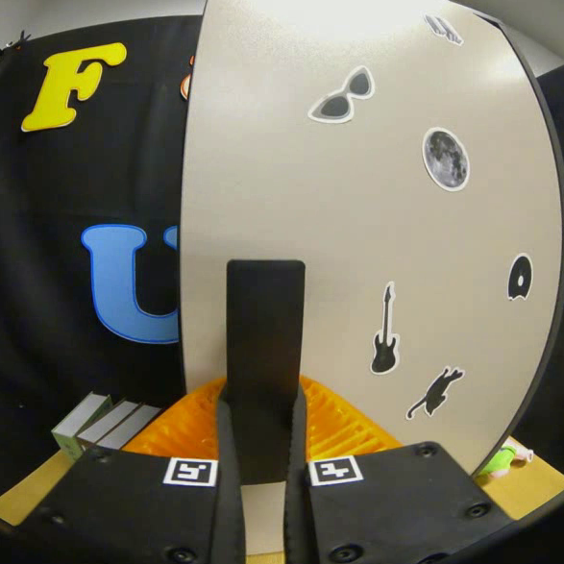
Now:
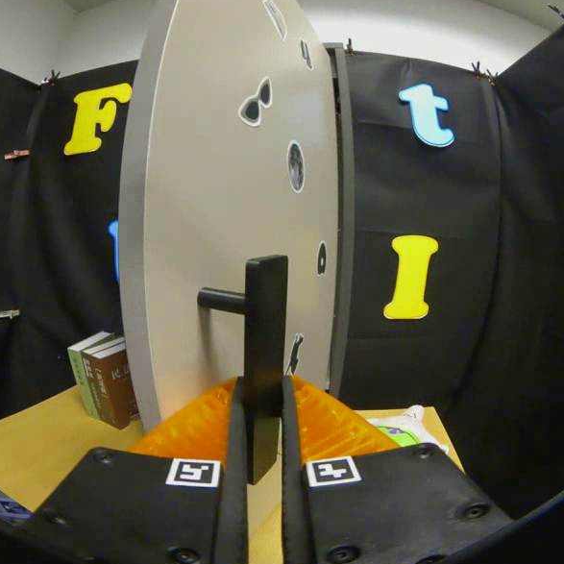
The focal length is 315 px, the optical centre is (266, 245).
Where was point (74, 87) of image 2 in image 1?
[45, 50]
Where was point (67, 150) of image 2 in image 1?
[26, 125]
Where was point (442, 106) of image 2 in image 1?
hidden
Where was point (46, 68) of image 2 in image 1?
[15, 30]
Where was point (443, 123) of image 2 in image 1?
hidden
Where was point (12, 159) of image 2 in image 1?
out of view
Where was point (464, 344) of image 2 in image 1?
hidden
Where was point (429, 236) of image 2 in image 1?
hidden
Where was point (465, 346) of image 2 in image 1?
hidden
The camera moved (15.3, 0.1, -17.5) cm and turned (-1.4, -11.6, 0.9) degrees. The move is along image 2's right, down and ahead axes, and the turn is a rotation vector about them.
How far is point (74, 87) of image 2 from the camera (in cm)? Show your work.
In image 1: (45, 50)
Lens distortion: too large to triangulate
Estimated depth ≈ 90.2 cm
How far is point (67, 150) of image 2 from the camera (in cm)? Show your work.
In image 1: (26, 125)
Lens distortion: too large to triangulate
Estimated depth ≈ 91.4 cm
